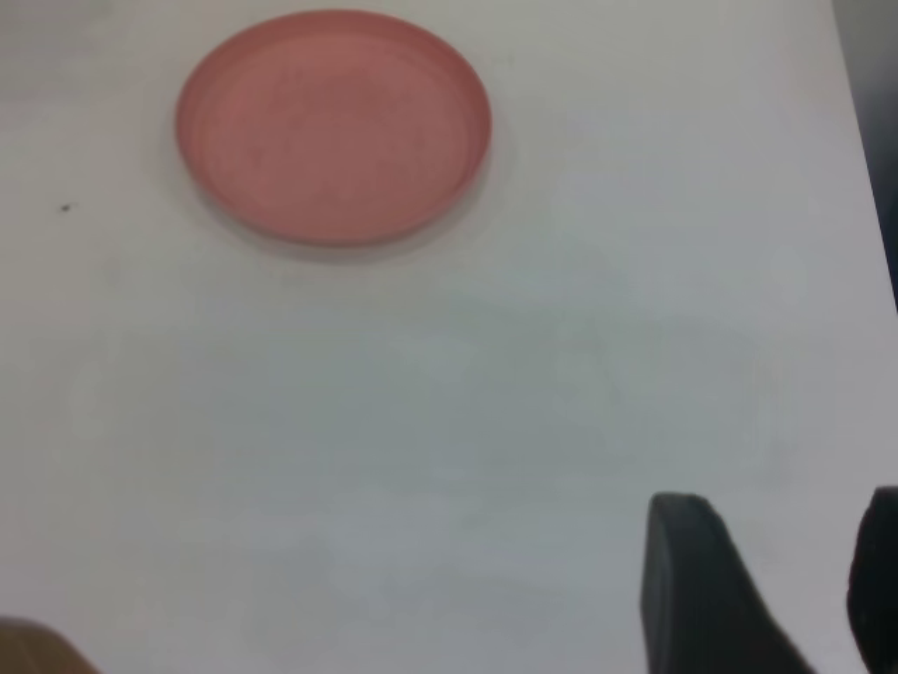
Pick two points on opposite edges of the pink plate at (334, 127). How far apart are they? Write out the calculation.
True span ≈ 20.4 cm
Edge pixels: (177, 128), (490, 128)
Span in pixels = 490 - 177 = 313 px
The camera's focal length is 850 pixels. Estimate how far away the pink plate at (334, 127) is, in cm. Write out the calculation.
Distance = focal length × true span / span in pixels = 850 × 20.4 / 313 = 55.4 cm
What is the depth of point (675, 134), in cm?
59.1
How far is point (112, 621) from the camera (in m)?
0.41
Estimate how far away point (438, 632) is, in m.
0.41
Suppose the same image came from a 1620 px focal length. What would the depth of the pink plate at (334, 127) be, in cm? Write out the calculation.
Distance = focal length × true span / span in pixels = 1620 × 20.4 / 313 = 105.6 cm
